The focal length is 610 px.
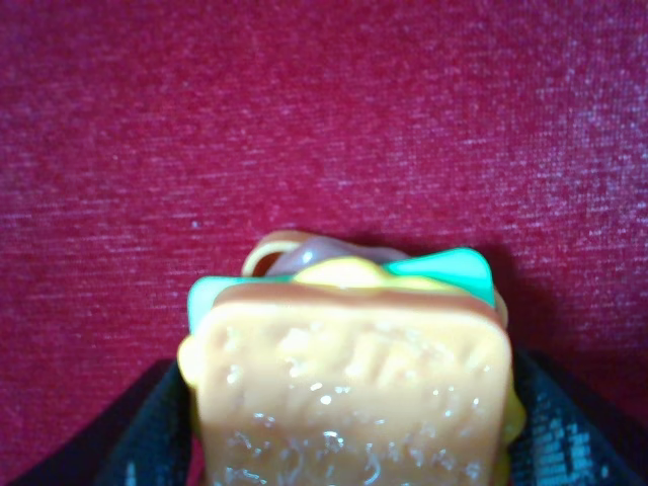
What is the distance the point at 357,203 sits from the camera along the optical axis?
0.381 ft

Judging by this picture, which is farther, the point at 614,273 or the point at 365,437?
the point at 614,273

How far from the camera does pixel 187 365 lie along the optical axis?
99 millimetres

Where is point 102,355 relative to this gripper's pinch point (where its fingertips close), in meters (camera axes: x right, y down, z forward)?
(-0.049, -0.006, 0.010)

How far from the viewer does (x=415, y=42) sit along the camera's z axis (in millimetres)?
107

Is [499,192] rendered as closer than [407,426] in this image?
No

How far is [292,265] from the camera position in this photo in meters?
0.104

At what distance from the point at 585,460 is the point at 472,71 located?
6.7cm

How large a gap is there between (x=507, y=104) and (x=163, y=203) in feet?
0.217

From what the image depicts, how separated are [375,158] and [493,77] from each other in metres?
0.025

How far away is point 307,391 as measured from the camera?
3.63 inches

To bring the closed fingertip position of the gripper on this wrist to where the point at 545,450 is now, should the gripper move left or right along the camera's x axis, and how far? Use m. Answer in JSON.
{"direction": "right", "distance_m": 0.037}

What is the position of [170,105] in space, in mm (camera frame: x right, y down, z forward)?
(-28, -25, 113)

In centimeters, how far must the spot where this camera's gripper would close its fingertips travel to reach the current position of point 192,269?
3.8

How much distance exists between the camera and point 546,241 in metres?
0.116

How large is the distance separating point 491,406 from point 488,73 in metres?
0.056

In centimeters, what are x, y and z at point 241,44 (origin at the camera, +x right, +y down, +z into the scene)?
(-1.5, -3.5, 10.9)

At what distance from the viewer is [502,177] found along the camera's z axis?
113 mm

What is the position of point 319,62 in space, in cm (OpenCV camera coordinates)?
(-0.1, -3.2, 10.9)

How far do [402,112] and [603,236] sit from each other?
4.4cm

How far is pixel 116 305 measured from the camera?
12.6 centimetres

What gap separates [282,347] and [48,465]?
0.034 m

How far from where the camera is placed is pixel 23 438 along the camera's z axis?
13.9 centimetres

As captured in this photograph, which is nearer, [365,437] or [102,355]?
[365,437]
